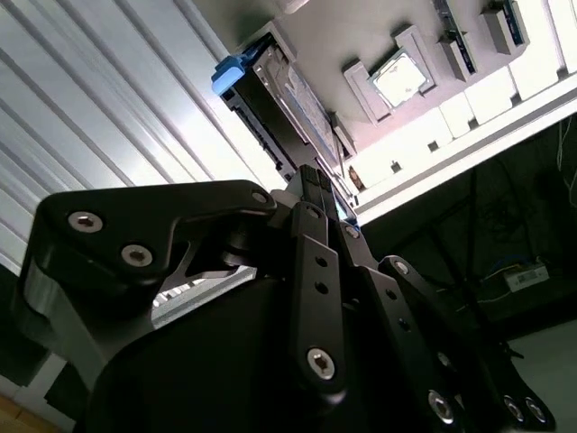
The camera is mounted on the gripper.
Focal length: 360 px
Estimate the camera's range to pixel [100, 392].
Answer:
0.053 m.
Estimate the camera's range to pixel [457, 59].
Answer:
0.276 m.
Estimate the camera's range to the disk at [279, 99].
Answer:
0.177 m.
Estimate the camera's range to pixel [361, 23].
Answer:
0.285 m.
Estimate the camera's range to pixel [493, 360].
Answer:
0.091 m.
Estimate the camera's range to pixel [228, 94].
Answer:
0.173 m.
